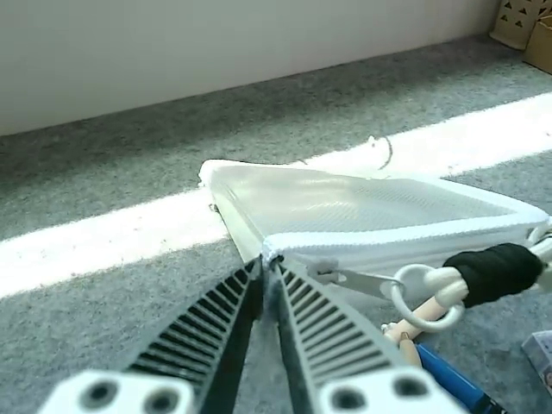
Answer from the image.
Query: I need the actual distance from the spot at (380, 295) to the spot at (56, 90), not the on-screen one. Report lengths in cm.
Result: Approximately 42.1 cm.
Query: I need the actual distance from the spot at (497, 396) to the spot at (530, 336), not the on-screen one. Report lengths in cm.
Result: Approximately 4.4 cm.
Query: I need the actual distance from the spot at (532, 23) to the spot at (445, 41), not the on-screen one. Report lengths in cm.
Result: Approximately 10.8 cm.
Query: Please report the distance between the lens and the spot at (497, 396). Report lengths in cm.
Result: Approximately 21.1 cm.
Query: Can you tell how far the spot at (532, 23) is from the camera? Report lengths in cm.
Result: Approximately 50.8 cm.
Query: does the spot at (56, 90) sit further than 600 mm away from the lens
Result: No.
